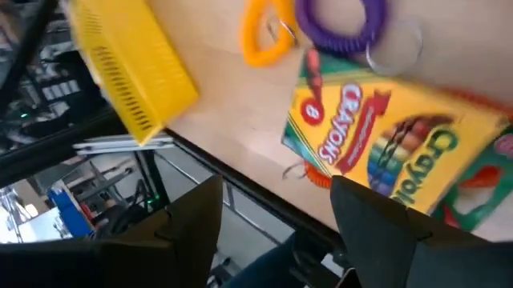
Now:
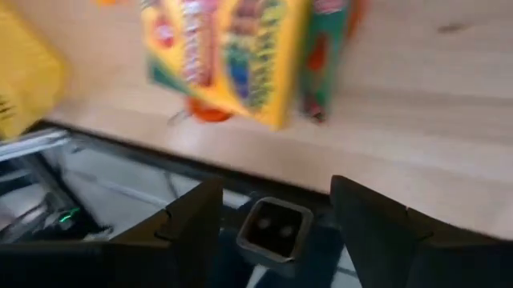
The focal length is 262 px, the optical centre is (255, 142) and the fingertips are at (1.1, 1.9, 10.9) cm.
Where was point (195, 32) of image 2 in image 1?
[345, 124]
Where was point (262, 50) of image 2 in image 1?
[415, 167]
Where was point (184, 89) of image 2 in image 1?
[313, 159]
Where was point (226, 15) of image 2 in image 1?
[388, 124]
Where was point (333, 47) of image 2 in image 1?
[506, 178]
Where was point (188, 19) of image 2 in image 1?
[343, 112]
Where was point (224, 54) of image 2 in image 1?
[376, 154]
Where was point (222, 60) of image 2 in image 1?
[370, 158]
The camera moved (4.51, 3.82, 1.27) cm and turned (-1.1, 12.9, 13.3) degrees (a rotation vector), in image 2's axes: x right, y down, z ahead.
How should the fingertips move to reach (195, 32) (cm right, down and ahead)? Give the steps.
In image 1: (345, 124)
Lens distortion: small
Corrected for the turn = (345, 124) rotated by (1.1, -12.9, -13.3) degrees = (277, 107)
Parallax in x = 277 - 195 = 82 px
Pixels from centre = 277 - 255 = 22 px
Depth = (focal length * move right - pixels from centre * move ahead) / parallax = (262 * 4.51 - 22 * 1.27) / 82 = (1181.62 - 27.94) / 82 = 1153.68 / 82 = 14.1 cm
Right of the camera = (x - centre x) * depth / focal length = (195 - 255) * 14.1 / 262 = -3.2 cm
Down from the camera = (y - centre y) * depth / focal length = (32 - 142) * 14.1 / 262 = -5.9 cm
Offset = (right, down, depth) - fingertips = (-3.2, -5.9, 14.1) - (1.1, 1.9, 10.9) = (-4.3, -7.8, 3.2) cm
Would closing now pinch that exact spot? no
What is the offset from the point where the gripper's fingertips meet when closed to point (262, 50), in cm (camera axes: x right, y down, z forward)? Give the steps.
In image 1: (415, 167)
Lens distortion: small
Corrected for the turn = (415, 167) rotated by (1.1, -12.9, -13.3) degrees = (344, 132)
Parallax in x = 344 - 262 = 82 px
Pixels from centre = 344 - 255 = 89 px
Depth = (focal length * move right - pixels from centre * move ahead) / parallax = (262 * 4.51 - 89 * 1.27) / 82 = (1181.62 - 113.03) / 82 = 1068.59 / 82 = 13.0 cm
Right of the camera = (x - centre x) * depth / focal length = (262 - 255) * 13.0 / 262 = 0.3 cm
Down from the camera = (y - centre y) * depth / focal length = (50 - 142) * 13.0 / 262 = -4.6 cm
Offset = (right, down, depth) - fingertips = (0.3, -4.6, 13.0) - (1.1, 1.9, 10.9) = (-0.8, -6.5, 2.1) cm
Would closing now pinch that exact spot? no
